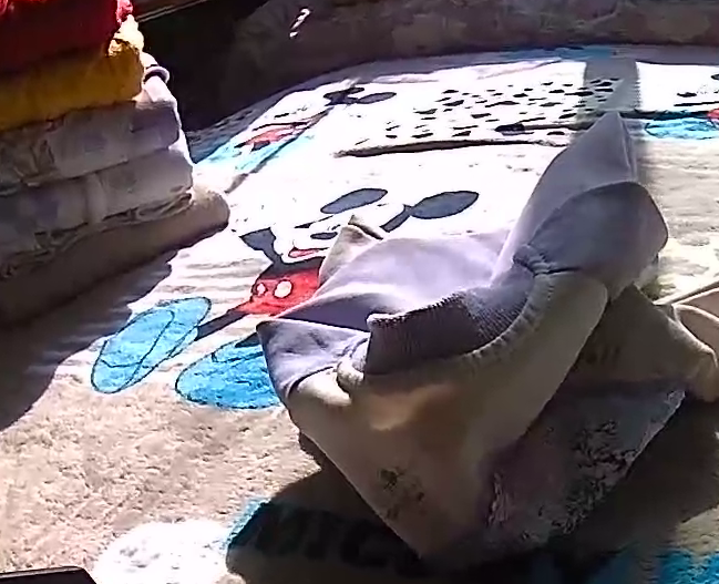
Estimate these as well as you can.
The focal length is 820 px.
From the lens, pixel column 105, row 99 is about 67.7 centimeters away.
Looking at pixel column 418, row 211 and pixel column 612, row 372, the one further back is pixel column 418, row 211.
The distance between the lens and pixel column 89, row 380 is 53.6 centimeters.
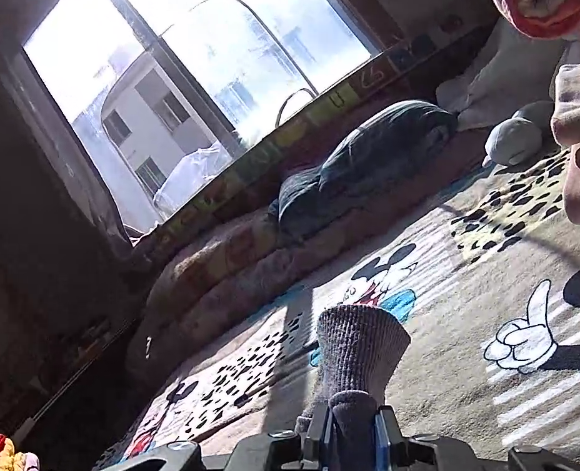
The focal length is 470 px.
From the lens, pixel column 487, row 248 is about 58.2 centimeters away.
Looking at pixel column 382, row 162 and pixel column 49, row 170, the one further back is pixel column 49, row 170.
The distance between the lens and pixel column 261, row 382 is 72.3 centimeters.
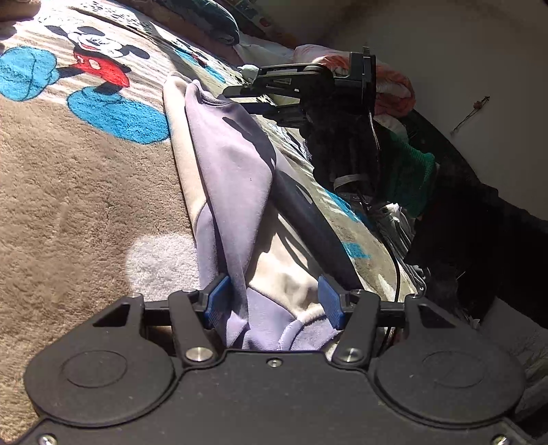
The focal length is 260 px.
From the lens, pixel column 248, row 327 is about 13.8 centimeters away.
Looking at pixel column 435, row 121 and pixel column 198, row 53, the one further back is pixel column 435, row 121.
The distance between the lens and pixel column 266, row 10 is 136.8 centimeters.
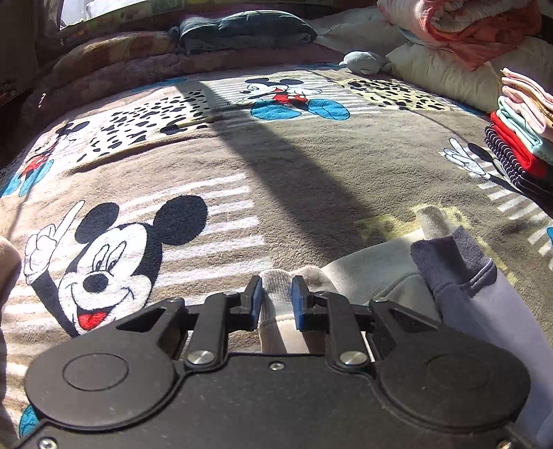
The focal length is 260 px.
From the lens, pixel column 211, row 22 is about 76.5 centimeters away.
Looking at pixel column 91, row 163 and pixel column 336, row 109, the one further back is pixel column 336, row 109.
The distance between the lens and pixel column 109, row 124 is 48.2 centimeters.
